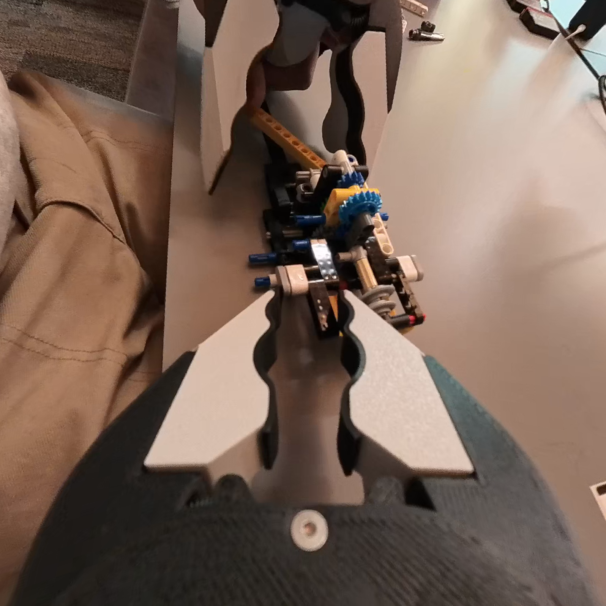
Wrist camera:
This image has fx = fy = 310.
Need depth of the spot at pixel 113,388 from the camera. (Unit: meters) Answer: I'd estimate 0.161 meters.
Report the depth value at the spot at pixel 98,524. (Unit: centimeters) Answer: Close to 5.3 centimeters.
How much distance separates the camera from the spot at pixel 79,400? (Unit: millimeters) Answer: Close to 152 millimeters.
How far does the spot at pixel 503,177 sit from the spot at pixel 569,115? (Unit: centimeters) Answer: Approximately 21.0 centimeters.
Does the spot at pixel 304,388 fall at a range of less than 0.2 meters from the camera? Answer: Yes
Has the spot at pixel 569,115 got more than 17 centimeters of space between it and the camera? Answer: Yes
